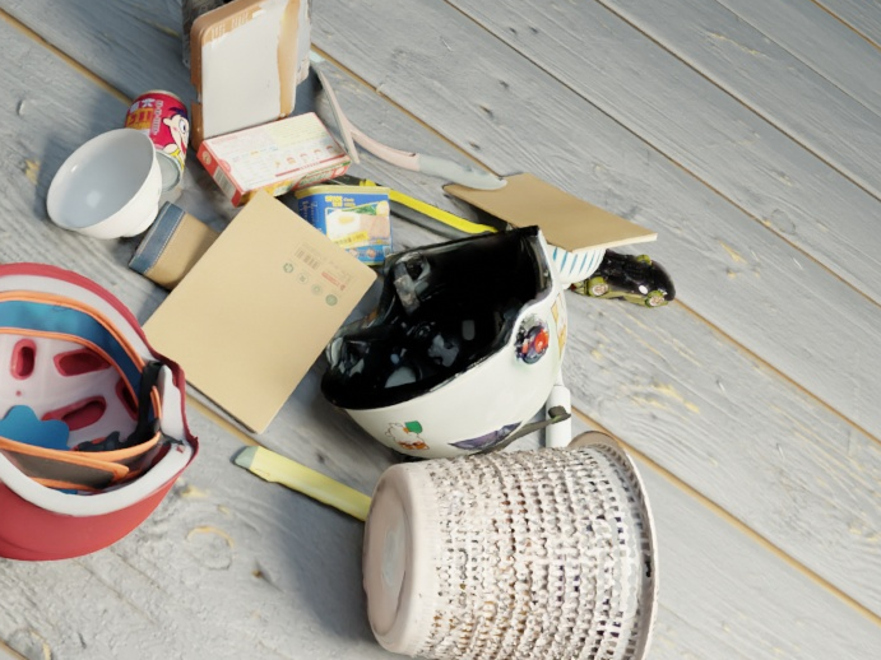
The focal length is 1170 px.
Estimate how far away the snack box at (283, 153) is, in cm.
124.3
